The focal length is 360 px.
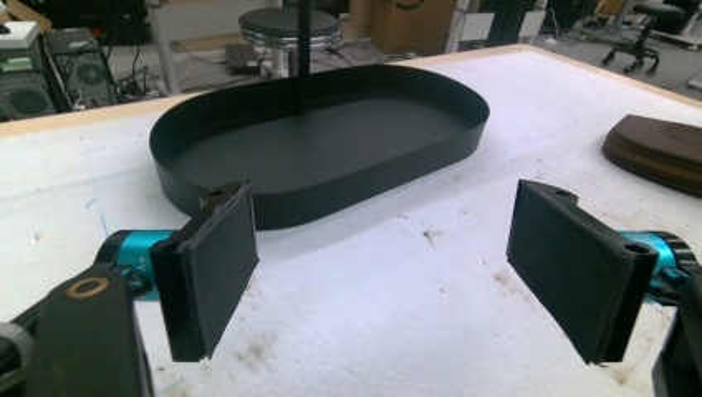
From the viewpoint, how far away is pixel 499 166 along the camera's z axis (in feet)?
1.072

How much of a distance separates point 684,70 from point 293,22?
3569 millimetres

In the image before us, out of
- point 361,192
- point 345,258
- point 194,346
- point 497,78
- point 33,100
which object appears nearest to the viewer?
point 194,346

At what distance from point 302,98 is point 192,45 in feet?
7.715

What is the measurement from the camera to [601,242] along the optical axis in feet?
0.234

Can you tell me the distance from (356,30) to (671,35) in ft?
9.916

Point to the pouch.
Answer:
(658, 153)

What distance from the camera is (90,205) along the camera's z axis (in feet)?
0.752

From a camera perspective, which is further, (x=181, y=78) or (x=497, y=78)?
(x=181, y=78)

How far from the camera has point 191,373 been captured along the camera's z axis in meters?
0.151

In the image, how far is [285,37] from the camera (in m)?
1.009

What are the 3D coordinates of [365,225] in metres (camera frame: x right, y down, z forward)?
(0.010, 0.019, 0.238)

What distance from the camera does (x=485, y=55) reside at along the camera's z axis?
649 millimetres

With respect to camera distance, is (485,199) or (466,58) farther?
(466,58)

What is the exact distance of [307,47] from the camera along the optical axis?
0.316 m

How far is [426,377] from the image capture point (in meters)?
0.159

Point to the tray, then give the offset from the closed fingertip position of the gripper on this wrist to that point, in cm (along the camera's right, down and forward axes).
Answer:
(318,141), offset (-3.7, -5.6, 20.0)

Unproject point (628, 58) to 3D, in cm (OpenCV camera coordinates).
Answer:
(243.2, -121.4, 309.8)

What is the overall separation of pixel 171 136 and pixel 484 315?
253mm
